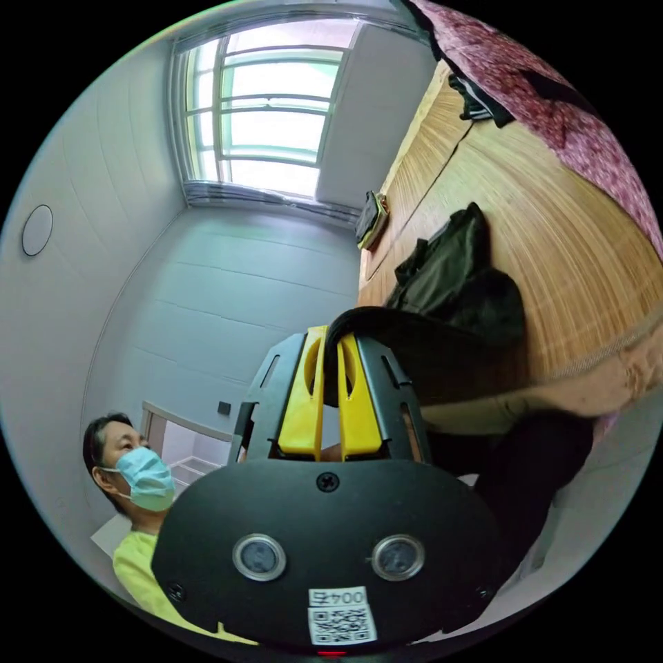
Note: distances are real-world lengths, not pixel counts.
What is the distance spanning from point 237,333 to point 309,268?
92.4cm

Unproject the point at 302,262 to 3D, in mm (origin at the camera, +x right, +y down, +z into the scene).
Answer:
(-317, -772, 1844)

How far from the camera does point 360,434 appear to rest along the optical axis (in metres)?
0.063

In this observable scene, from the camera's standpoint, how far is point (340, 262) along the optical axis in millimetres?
1939

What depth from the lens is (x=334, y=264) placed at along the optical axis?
1.912 metres

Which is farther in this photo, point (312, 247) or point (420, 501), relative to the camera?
point (312, 247)

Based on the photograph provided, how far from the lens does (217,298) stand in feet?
5.048

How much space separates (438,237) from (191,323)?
1812 millimetres

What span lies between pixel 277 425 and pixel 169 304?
6.775 ft

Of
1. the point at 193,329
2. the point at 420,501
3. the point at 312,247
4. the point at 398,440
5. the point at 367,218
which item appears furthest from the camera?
the point at 312,247

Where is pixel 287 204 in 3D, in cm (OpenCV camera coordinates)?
(-53.0, -152.6, 184.8)

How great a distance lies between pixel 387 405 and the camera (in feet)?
0.236

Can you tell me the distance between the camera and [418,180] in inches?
22.94

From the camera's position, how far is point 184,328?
137.9cm

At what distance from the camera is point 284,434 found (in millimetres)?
63

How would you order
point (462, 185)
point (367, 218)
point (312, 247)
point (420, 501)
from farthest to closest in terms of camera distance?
point (312, 247), point (367, 218), point (462, 185), point (420, 501)

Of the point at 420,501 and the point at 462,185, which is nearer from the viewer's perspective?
the point at 420,501

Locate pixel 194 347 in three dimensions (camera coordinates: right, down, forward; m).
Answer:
(-1.162, 0.068, 1.358)

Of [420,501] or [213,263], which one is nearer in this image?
[420,501]

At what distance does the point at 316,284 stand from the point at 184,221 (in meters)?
2.014

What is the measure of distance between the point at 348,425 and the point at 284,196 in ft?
8.000

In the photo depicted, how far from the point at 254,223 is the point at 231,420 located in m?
2.069

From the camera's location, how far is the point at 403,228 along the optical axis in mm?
682
